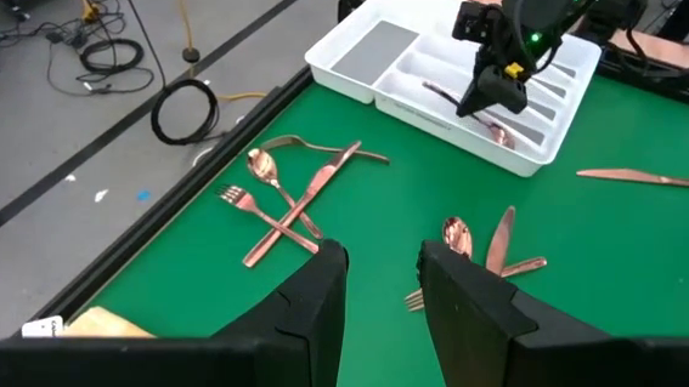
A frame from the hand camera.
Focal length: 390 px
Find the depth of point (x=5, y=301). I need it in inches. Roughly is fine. 51 in
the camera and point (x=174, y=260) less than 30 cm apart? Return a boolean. false
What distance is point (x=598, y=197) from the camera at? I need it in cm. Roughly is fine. 52 cm
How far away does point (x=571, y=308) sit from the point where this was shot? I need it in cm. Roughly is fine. 43 cm
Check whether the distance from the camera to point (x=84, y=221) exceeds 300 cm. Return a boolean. false
